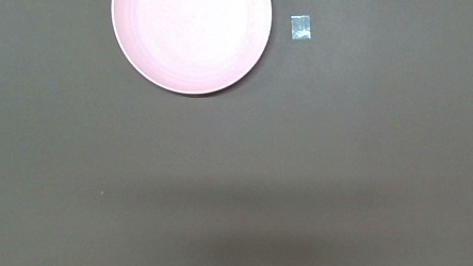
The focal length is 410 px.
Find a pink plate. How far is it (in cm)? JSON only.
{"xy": [192, 3], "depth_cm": 52.6}
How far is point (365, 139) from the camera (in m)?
0.561
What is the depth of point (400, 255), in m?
0.585
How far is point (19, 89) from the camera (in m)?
0.543
